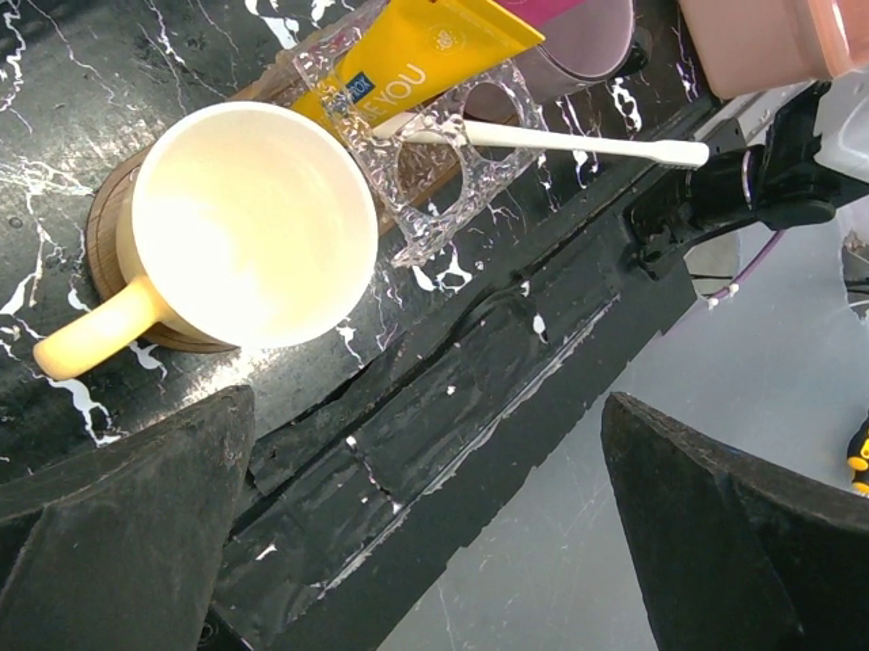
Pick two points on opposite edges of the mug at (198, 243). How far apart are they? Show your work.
Actual size ≈ 6.7 cm
Endpoints: (180, 120), (213, 340)
Apparent size = √((213 − 180)² + (340 − 120)²) = 222 px
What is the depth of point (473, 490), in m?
0.403
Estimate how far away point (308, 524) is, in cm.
34.0
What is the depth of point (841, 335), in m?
0.722
